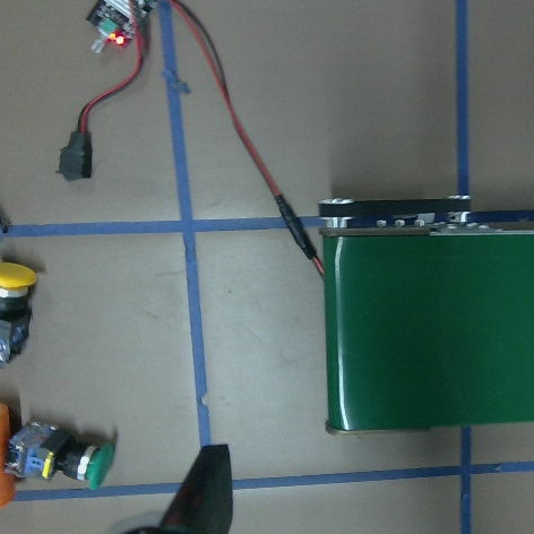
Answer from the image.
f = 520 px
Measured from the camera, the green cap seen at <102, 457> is forty-five centimetres away.
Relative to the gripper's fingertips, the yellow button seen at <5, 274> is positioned twenty-nine centimetres left, two centimetres up and twenty-six centimetres forward.
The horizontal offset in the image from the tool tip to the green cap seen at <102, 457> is twenty-three centimetres left.
